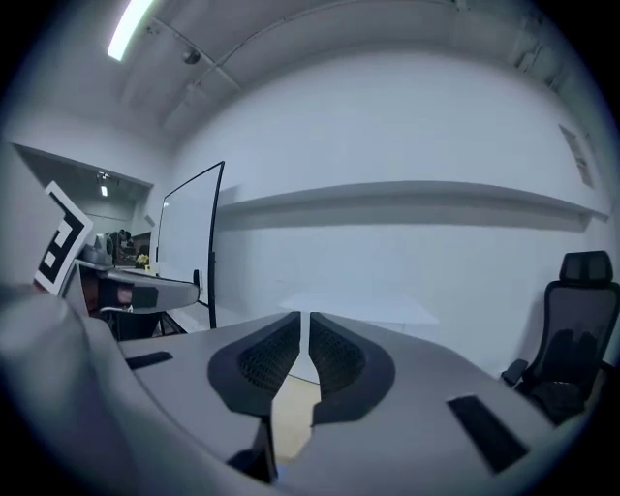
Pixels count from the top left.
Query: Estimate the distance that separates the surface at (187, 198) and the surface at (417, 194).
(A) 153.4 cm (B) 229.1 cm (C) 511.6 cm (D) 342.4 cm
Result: (A)
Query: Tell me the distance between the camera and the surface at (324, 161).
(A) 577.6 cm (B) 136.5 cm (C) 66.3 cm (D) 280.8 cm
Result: (C)
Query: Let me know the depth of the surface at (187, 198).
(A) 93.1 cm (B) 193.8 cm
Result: (A)
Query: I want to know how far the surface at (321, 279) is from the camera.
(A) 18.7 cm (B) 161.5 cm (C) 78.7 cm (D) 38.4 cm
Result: (C)
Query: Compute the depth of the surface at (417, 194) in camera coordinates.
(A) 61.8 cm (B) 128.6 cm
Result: (A)
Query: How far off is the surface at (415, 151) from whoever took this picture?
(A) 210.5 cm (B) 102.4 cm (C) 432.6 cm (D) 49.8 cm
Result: (D)
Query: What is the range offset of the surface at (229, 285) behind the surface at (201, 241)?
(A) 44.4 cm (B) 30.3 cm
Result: (B)
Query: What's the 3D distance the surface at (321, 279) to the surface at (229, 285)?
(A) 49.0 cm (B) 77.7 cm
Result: (B)
